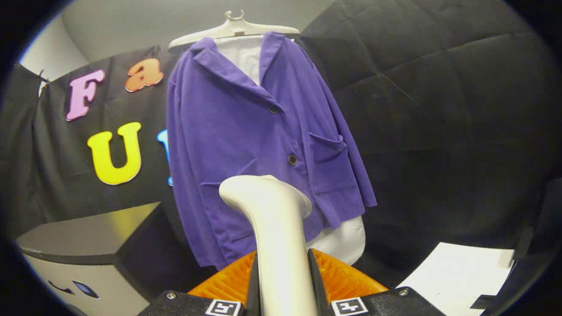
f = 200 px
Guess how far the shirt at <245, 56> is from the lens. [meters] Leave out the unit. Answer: 0.429
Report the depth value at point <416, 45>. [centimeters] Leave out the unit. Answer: 49.1
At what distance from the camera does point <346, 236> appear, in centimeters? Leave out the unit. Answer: 37.7
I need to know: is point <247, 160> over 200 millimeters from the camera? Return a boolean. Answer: true
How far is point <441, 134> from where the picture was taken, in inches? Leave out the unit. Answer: 20.8
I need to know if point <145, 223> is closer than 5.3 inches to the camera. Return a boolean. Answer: false
